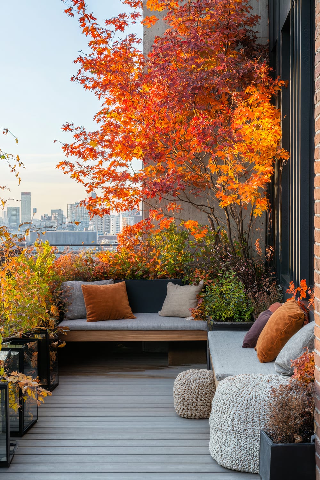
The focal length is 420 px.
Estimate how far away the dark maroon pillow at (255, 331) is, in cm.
337.9
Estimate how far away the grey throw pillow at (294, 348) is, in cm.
253.7
